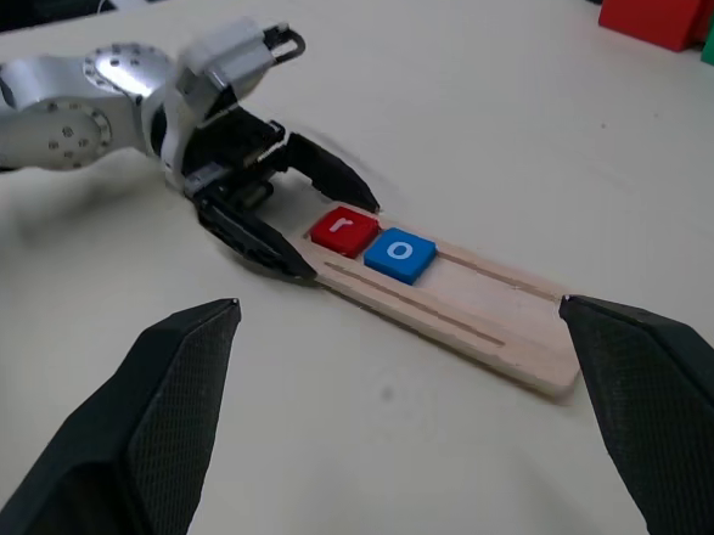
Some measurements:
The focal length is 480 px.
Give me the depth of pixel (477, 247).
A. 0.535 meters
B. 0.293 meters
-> B.
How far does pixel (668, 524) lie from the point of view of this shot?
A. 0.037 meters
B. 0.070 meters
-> B.
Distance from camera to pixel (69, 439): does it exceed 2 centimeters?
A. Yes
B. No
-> A.
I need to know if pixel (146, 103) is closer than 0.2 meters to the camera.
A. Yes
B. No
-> B.
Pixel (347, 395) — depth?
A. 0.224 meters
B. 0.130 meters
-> A.
